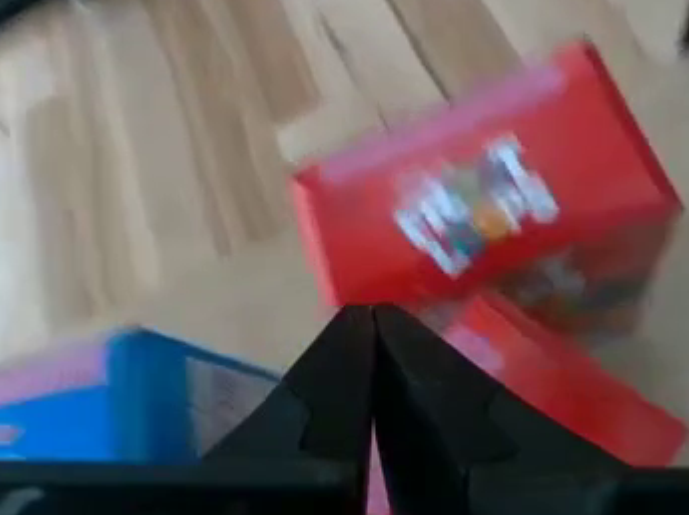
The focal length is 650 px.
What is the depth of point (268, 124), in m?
0.37
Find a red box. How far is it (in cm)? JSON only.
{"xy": [510, 194], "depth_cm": 12.5}
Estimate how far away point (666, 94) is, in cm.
24.9
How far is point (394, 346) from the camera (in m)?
0.09
